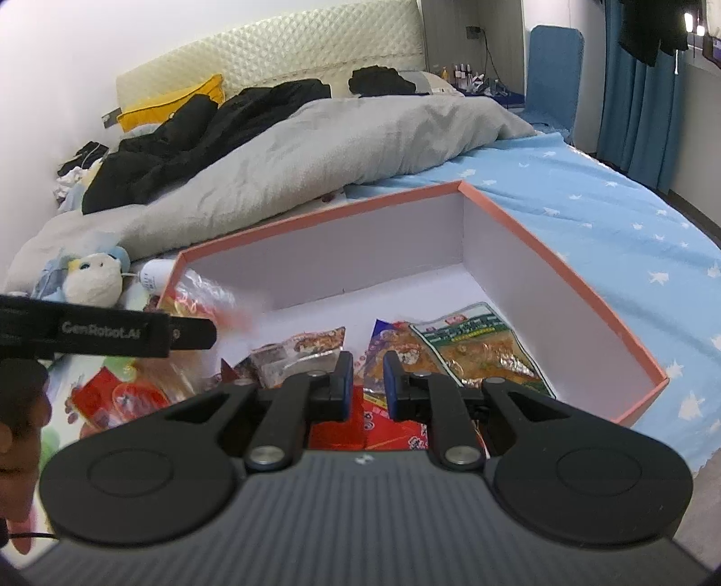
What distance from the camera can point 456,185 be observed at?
355mm

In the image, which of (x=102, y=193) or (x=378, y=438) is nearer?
(x=378, y=438)

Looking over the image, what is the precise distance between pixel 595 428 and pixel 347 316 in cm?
33.2

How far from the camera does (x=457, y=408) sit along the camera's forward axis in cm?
7.5

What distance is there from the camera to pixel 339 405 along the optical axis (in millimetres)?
91

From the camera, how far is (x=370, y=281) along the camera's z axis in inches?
15.99

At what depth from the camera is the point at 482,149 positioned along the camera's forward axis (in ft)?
2.246

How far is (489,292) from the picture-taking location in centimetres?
36.1

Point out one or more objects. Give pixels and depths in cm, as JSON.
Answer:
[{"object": "pink-rimmed white box", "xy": [316, 217], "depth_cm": 34.3}, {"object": "plush toy", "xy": [95, 280], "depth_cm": 39.4}, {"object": "green-labelled packet", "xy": [478, 345], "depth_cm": 29.2}]

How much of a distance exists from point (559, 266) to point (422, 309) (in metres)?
0.173

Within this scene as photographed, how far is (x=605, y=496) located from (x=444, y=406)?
4.6 cm

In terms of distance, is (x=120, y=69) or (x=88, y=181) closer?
(x=88, y=181)

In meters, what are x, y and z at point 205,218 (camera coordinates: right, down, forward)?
(-0.281, -0.103, 0.528)

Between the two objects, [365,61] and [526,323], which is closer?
[526,323]

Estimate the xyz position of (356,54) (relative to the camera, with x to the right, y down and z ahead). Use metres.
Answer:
(-0.057, -1.213, 1.525)

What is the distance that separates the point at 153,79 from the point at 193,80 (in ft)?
0.827

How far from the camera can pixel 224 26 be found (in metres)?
1.312

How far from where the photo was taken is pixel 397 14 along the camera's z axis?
1421 millimetres
